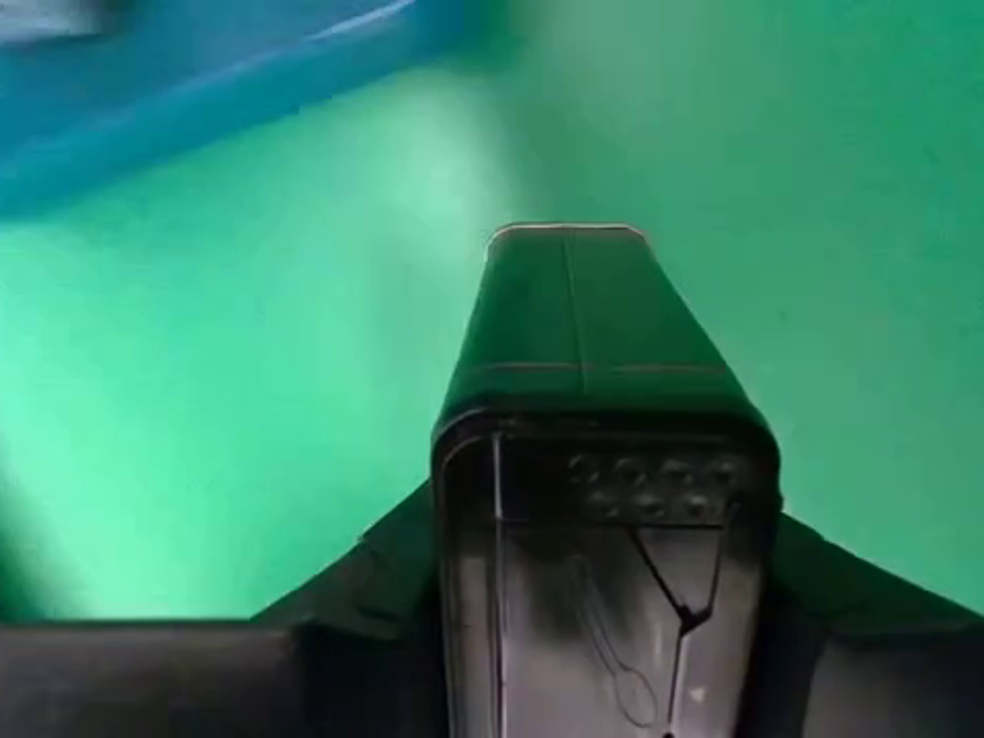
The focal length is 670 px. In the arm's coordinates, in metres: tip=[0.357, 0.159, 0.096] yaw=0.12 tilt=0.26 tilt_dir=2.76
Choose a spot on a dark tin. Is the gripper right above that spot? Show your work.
Dark tin: pixel (603, 390)
Spot straight below the gripper: (563, 490)
Offset right in the image ≈ 0.009 m
Offset up in the image ≈ 0.027 m
Image right, in the arm's axes = (cos(yaw), sin(yaw)) = (cos(0.12), sin(0.12)) = (0.993, 0.120)
Image up, in the arm's axes = (-sin(yaw), cos(yaw)) = (-0.120, 0.993)
Move = offset right × image right + offset up × image up = 0.009 × (0.993, 0.120) + 0.027 × (-0.120, 0.993) = (0.006, 0.028) m
New position = tip + move = (0.357, 0.159) + (0.006, 0.028) = (0.363, 0.187) m
Distance to move = √(0.006² + 0.028²) = 0.029 m
Lined up (within 0.02 m)? 0.029 ≥ 0.02, so no
